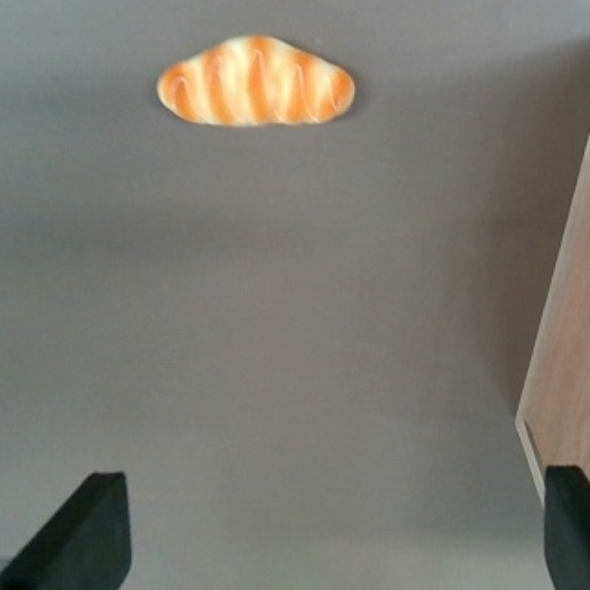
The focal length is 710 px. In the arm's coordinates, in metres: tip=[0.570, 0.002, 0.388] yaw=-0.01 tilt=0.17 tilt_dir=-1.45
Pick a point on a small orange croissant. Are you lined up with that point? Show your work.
Small orange croissant: pixel (256, 84)
Going straight down, the gripper lands at: (354, 120)
Error right in the image ≈ -0.065 m
Error up in the image ≈ 0.032 m
Image right, in the arm's axes = (cos(yaw), sin(yaw)) = (cos(-0.01), sin(-0.01)) = (1.000, -0.010)
Image up, in the arm's axes = (-sin(yaw), cos(yaw)) = (0.010, 1.000)
Move = error right × image right + error up × image up = -0.065 × (1.000, -0.010) + 0.032 × (0.010, 1.000) = (-0.065, 0.033) m
New position = tip + move = (0.570, 0.002) + (-0.065, 0.033) = (0.505, 0.035) m
Length of the move = √((-0.065)² + 0.033²) = 0.073 m
Lined up (within 0.02 m)? 0.073 ≥ 0.02, so no
